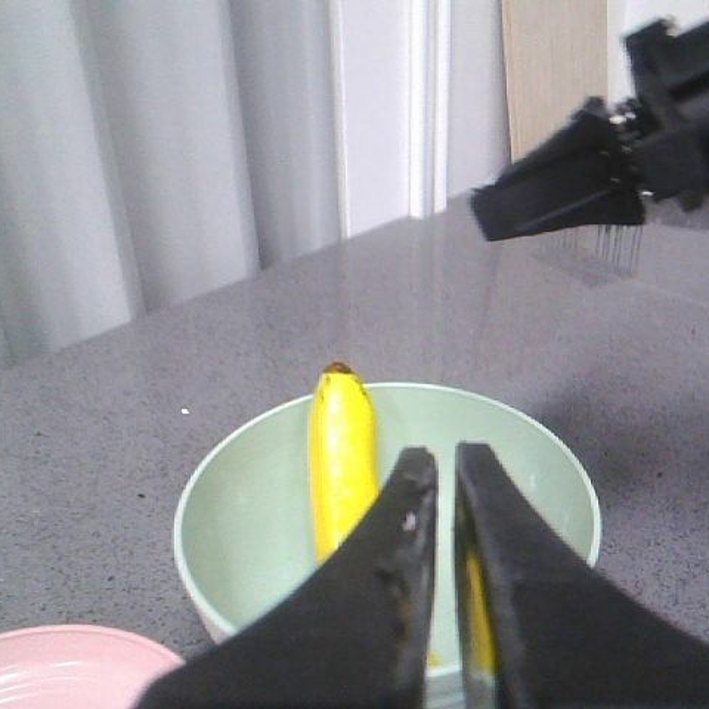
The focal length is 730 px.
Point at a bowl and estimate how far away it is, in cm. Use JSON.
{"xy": [244, 547], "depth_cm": 37.4}
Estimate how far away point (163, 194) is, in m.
0.691
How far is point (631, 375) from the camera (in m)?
0.650
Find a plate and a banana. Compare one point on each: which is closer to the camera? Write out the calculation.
Plate: at (50, 665), depth ~ 35.0 cm
Banana: at (343, 429), depth ~ 39.2 cm
Comparison: 35.0 < 39.2
Closer to the camera: plate
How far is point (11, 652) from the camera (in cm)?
35.3
